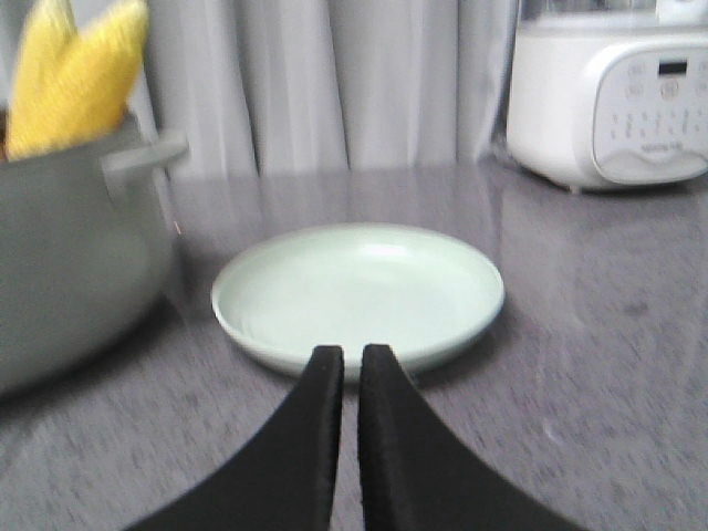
| the corn cob seen at x=82, y=105 alignment move from the tool axis | Left by 16.8 cm / up by 3.1 cm |
| forward reach from the jaw tips to the corn cob seen at x=82, y=105 | 26.0 cm |
| tool tip to the white plate along axis | 28.4 cm |
